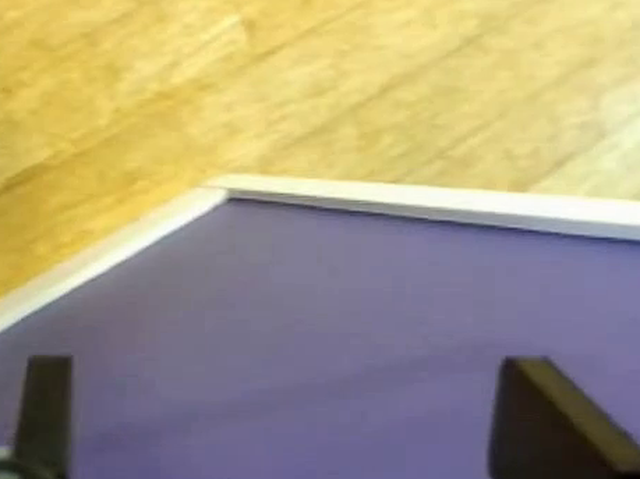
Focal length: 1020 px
depth of the surface at x=194, y=177	1.3 m
the surface at x=439, y=173 vs the surface at x=179, y=6 nearer	the surface at x=179, y=6
measured depth of the surface at x=623, y=117	1.7 m
the surface at x=513, y=89 minus the surface at x=156, y=25 depth	0.4 m
the surface at x=2, y=9 depth	1.1 m
range the surface at x=2, y=9 to the surface at x=439, y=173	0.7 m
the surface at x=513, y=89 → the surface at x=194, y=177 length	0.5 m
